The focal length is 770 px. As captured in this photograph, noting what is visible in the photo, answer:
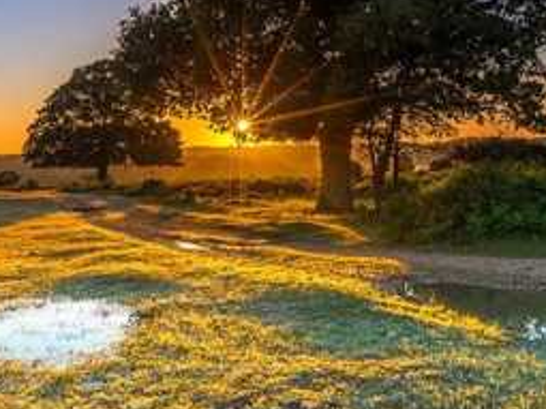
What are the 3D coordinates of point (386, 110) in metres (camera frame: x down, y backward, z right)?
(-3.72, -29.96, 4.43)

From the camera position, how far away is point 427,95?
2821 cm

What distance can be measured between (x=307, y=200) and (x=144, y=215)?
968cm

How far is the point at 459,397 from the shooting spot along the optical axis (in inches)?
298

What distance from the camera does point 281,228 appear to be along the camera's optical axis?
86.8 ft

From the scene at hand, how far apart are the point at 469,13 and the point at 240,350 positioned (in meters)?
17.8

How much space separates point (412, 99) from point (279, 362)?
2131cm

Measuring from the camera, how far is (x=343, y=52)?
1044 inches

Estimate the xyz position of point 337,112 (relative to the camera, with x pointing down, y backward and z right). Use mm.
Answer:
(-3531, -29096, 2435)

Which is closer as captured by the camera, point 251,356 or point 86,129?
point 251,356

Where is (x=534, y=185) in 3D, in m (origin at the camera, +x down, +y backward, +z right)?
(-0.59, -22.12, 7.43)

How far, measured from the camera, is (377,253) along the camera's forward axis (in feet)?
64.6

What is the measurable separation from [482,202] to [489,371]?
13805 mm

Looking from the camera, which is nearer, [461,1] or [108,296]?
[108,296]

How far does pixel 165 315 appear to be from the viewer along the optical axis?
1144 centimetres

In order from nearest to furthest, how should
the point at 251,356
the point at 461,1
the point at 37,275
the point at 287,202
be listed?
the point at 251,356, the point at 37,275, the point at 461,1, the point at 287,202

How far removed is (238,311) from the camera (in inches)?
460

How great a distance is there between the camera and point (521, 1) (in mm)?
27284

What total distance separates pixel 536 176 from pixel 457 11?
5.71 metres

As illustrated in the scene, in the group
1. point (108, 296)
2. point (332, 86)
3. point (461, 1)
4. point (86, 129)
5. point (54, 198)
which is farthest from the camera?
point (86, 129)

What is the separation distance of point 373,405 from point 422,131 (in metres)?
24.8

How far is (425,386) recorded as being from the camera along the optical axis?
7.87 meters
